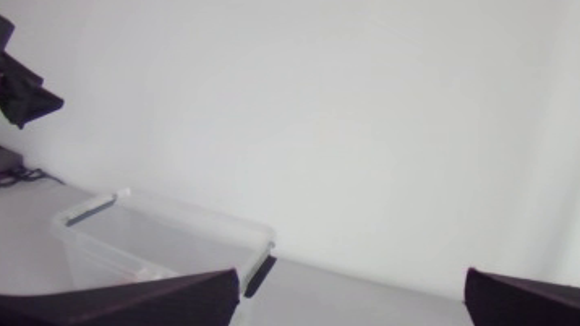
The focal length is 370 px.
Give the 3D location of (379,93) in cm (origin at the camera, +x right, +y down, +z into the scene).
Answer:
(16.9, -13.5, 68.4)

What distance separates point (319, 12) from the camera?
2.248 feet

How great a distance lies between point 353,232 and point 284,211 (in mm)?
155

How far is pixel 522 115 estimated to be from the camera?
2.001ft

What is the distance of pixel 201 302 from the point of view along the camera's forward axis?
79 millimetres

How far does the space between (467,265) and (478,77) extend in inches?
15.57

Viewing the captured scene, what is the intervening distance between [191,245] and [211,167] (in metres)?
0.289

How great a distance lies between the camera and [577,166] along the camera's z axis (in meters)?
0.589

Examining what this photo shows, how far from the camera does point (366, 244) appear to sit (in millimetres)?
750

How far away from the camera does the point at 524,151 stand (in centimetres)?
62.1

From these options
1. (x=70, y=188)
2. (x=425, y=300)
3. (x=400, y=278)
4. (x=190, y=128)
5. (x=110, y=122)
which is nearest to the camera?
(x=425, y=300)

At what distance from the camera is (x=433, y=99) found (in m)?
0.657

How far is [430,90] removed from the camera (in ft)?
2.149

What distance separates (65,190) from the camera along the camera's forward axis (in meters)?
0.921

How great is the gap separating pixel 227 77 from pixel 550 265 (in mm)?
819

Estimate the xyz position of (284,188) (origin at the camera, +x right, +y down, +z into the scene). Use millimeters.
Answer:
(-12, 54, 777)

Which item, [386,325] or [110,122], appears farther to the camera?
[110,122]

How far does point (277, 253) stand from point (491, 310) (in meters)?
0.763

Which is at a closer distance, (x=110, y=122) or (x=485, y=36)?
(x=485, y=36)

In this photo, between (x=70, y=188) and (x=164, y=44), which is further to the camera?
(x=70, y=188)

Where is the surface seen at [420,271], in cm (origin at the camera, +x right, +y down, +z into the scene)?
(27.5, 23.4, 72.9)

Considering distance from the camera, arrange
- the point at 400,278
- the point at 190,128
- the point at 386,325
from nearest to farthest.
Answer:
the point at 386,325, the point at 400,278, the point at 190,128

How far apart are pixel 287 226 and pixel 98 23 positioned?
28.60 inches
